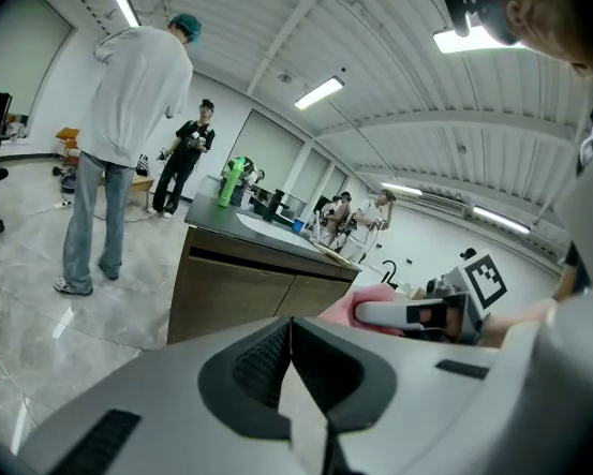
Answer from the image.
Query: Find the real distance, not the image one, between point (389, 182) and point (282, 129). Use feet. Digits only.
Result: 10.5
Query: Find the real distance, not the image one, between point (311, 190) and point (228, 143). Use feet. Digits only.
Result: 8.4
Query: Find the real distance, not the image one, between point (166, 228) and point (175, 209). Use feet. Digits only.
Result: 1.7
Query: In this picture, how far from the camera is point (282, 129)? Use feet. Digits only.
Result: 12.0
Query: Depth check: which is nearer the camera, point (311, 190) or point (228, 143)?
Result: point (228, 143)
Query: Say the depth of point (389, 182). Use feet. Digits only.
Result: 13.5
